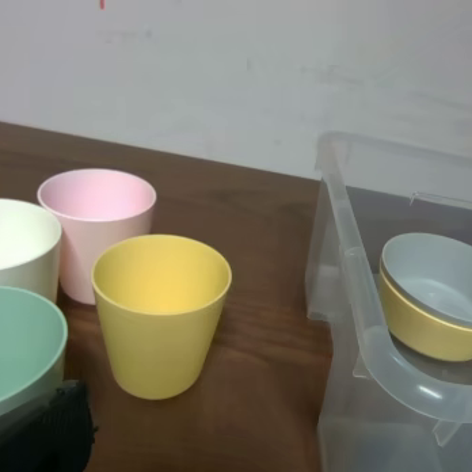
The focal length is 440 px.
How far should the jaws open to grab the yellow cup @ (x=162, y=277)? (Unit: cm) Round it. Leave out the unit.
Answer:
7
